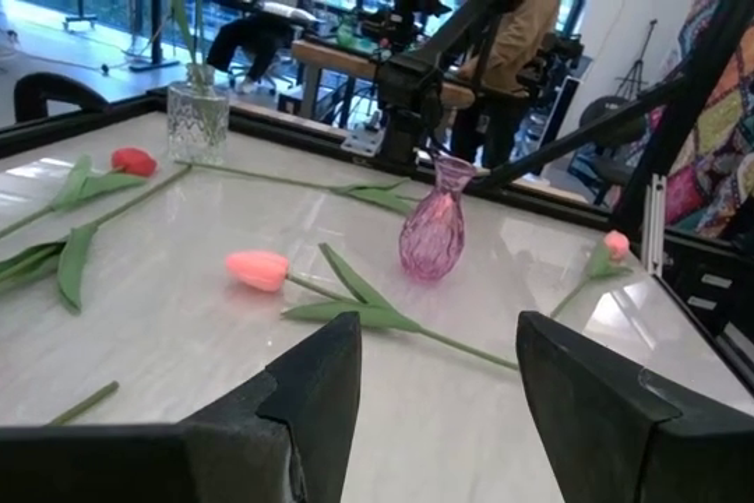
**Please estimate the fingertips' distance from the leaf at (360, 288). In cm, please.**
About 24.3 centimeters.

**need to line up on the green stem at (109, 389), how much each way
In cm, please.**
Left by 16.5 centimeters / down by 9.3 centimeters.

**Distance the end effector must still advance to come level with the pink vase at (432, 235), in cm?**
About 28.9 centimeters.

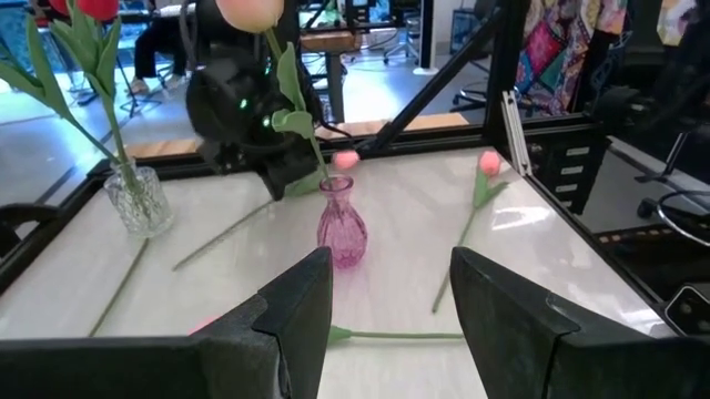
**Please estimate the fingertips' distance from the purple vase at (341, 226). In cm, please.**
About 28.6 centimeters.

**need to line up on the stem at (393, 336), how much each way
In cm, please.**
Right by 2.3 centimeters / down by 18.7 centimeters.

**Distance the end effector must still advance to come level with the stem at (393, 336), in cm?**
About 18.9 centimeters.

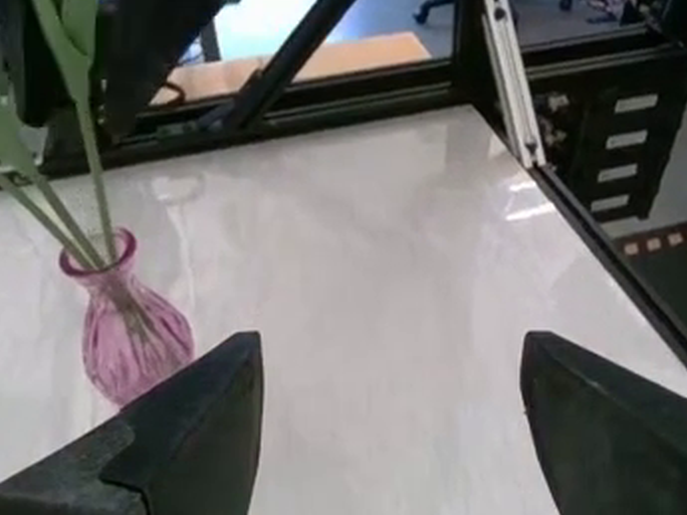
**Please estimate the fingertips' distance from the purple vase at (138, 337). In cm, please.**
About 24.5 centimeters.

